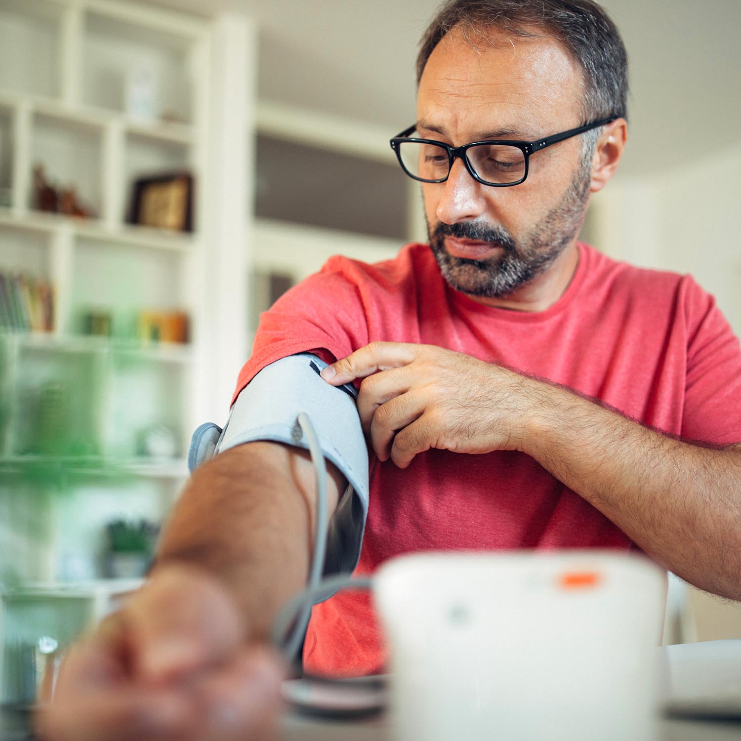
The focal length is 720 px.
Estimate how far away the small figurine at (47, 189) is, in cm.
323.6
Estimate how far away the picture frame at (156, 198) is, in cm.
348.0
